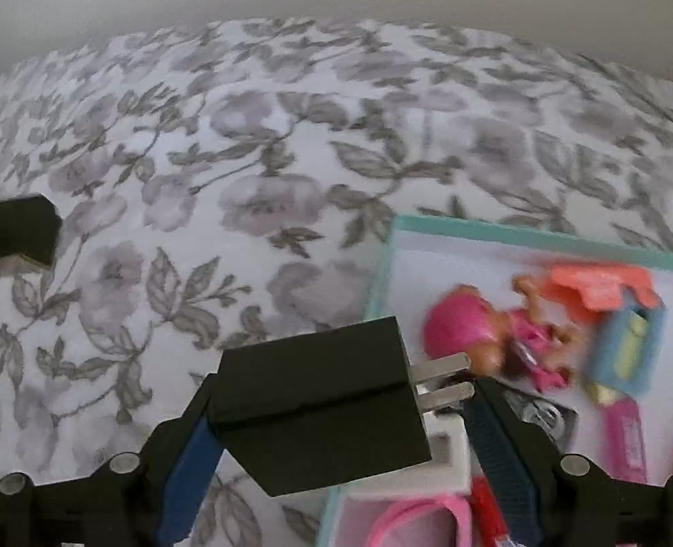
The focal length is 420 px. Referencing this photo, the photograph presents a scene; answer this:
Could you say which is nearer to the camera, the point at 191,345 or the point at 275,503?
the point at 275,503

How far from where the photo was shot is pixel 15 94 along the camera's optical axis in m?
0.51

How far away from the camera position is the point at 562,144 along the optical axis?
26.8cm

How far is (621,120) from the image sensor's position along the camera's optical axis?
29.3 centimetres

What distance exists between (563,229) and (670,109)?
239 millimetres

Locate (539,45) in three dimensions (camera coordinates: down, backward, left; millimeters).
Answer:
(-244, -361, -216)

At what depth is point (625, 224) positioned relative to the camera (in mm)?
243

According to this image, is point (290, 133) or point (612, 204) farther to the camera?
point (290, 133)

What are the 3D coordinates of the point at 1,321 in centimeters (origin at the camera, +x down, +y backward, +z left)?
(4.1, -26.4, 28.0)

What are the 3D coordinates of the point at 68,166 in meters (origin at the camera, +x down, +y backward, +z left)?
(-0.101, -0.331, 0.256)

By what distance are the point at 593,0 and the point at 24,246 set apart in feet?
1.73

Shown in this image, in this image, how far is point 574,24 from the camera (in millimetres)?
355

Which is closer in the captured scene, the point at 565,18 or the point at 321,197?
the point at 321,197

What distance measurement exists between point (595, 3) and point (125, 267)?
0.53 meters

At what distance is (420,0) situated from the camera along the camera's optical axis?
398mm

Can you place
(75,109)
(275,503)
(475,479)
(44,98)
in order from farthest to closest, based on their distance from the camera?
(44,98) > (75,109) > (275,503) > (475,479)

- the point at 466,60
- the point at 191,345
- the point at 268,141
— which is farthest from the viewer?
the point at 466,60

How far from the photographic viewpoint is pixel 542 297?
0.725 feet

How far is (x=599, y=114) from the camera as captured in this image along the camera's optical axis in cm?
29.9

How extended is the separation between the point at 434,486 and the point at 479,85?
1.055 feet

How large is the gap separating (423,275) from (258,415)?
16.6 cm

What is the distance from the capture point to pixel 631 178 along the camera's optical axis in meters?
0.25

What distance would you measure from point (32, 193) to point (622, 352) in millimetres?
489
